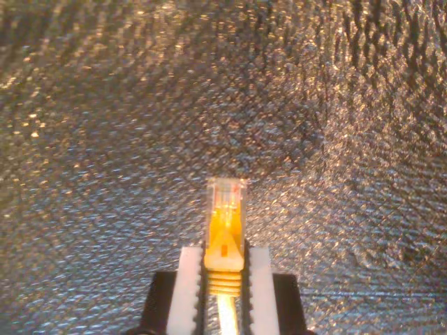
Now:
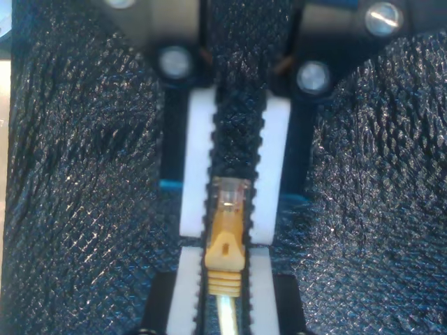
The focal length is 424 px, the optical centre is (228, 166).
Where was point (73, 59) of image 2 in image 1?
out of view
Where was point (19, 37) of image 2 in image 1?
out of view
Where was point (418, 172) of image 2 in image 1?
[397, 88]
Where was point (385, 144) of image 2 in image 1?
[361, 50]
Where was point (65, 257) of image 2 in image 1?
out of view
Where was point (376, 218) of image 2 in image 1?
[340, 143]
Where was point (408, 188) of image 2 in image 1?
[382, 107]
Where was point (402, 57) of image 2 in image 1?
out of view
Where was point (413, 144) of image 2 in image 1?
[395, 52]
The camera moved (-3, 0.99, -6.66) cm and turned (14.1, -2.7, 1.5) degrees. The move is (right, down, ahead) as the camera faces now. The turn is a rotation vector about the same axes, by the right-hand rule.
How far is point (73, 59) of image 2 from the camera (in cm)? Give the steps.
Match in image 1: out of view, so can't triangulate
Depth by eye ≈ 38.8 cm
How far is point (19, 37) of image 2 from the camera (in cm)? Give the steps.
Match in image 1: out of view, so can't triangulate
Depth by eye ≈ 39.7 cm
